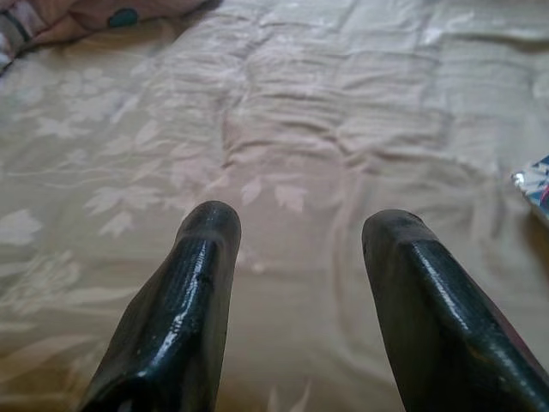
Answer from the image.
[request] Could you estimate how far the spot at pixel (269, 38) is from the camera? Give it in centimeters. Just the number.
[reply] 57.9
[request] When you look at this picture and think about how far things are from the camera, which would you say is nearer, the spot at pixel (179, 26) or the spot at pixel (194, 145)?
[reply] spot at pixel (194, 145)
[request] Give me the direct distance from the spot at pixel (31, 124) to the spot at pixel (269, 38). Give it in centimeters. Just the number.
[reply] 37.8
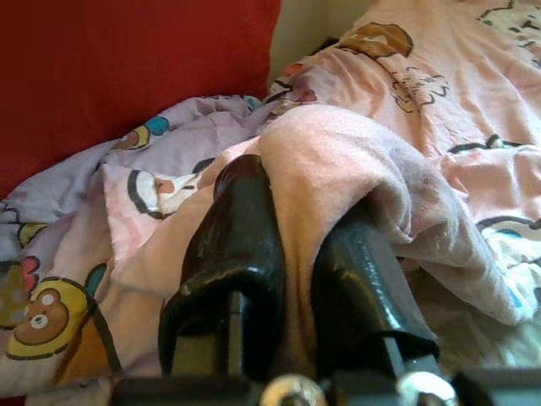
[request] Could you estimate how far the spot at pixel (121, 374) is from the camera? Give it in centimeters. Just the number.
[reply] 32.6
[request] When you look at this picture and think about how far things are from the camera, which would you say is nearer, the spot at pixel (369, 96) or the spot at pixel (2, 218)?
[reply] spot at pixel (2, 218)
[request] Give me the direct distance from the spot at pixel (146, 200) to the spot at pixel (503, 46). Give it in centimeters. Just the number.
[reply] 74.6
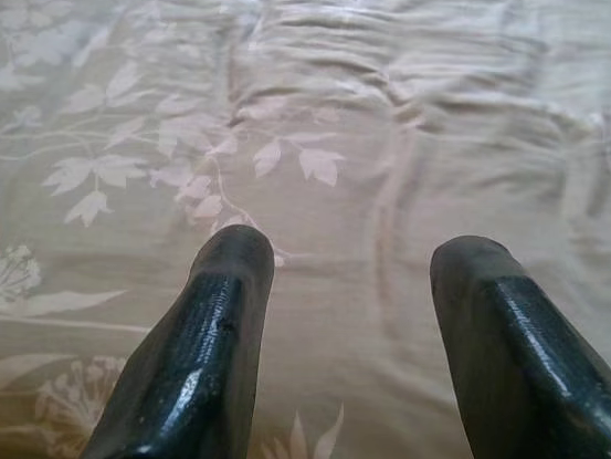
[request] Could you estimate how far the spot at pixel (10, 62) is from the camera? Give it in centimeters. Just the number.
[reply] 41.9
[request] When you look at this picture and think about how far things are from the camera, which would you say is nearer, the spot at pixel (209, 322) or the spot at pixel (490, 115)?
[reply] spot at pixel (209, 322)
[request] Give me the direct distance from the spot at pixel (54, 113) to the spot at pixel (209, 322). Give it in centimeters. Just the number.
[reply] 39.7
